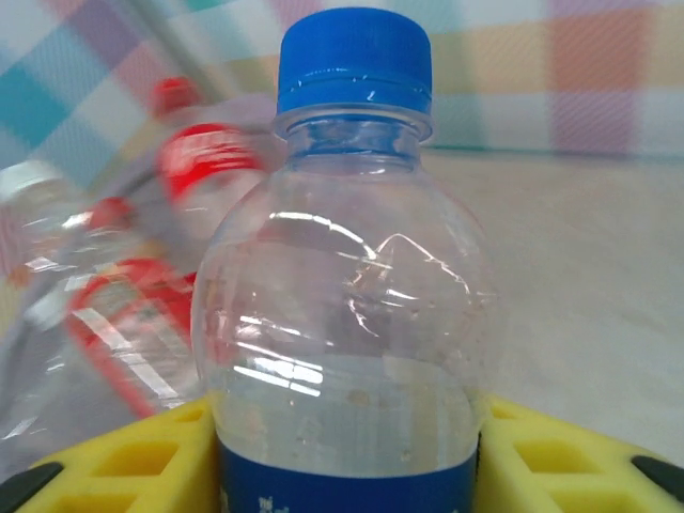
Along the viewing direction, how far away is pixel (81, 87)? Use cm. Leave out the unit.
65.2
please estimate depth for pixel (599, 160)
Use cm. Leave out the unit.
49.9
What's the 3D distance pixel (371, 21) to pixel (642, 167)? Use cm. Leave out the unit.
52.4
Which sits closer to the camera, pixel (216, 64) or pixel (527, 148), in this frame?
pixel (527, 148)
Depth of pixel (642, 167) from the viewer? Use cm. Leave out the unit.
46.9
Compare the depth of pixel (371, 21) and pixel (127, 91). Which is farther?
pixel (127, 91)
